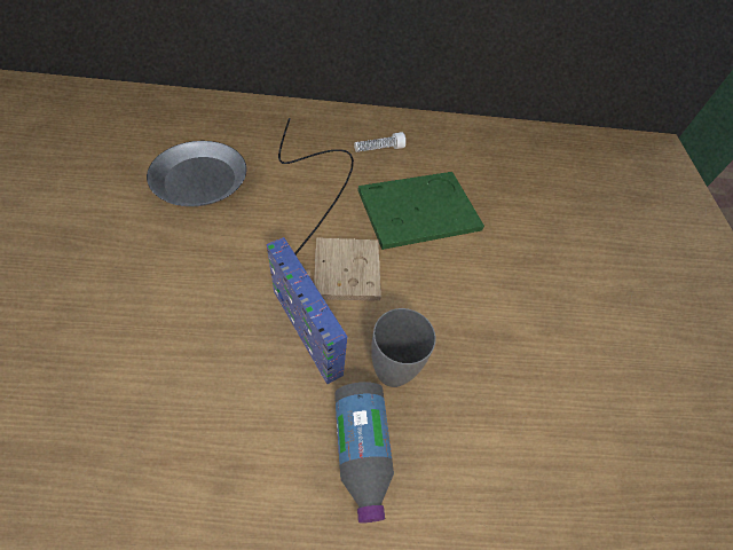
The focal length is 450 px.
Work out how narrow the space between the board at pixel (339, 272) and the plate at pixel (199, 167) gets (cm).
17.2
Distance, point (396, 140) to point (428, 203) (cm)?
16.9
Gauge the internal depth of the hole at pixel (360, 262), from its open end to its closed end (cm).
0.7
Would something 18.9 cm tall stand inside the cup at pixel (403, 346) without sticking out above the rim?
No
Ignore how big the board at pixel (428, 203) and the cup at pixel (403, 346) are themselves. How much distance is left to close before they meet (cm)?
18.7
